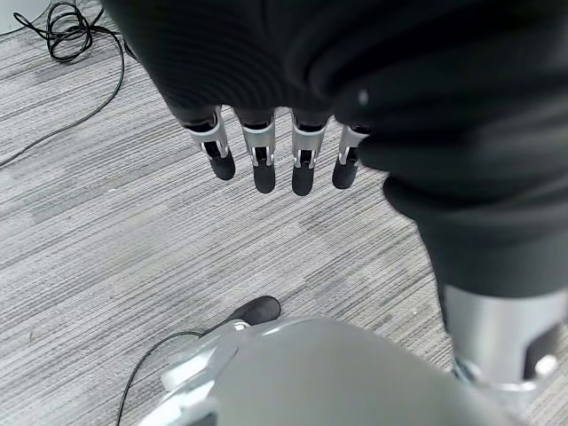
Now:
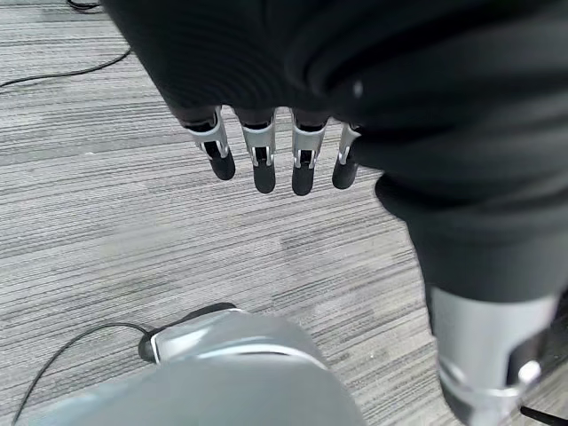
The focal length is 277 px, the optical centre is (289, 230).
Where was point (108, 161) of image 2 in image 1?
[129, 192]
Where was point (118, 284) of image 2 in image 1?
[167, 297]
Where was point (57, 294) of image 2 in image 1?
[120, 317]
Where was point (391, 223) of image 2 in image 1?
hidden
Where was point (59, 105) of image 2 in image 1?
[74, 154]
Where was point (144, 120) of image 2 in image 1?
[149, 146]
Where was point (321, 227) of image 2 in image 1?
[335, 202]
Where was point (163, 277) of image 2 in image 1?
[203, 282]
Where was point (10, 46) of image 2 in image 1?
[18, 114]
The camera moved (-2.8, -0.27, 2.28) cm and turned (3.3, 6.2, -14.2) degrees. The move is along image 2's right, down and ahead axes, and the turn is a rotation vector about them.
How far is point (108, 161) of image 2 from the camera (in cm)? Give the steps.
In image 1: (129, 192)
Lens distortion: small
Corrected for the turn = (129, 192) rotated by (-3.3, -6.2, 14.2) degrees = (102, 162)
Shift in x = 102 − 108 = -6 px, too small to triangulate
Depth ≈ 55.7 cm
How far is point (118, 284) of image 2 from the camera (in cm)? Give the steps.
In image 1: (167, 297)
Lens distortion: small
Corrected for the turn = (167, 297) rotated by (-3.3, -6.2, 14.2) degrees = (112, 280)
Shift in x = 112 − 118 = -6 px, too small to triangulate
Depth ≈ 52.6 cm
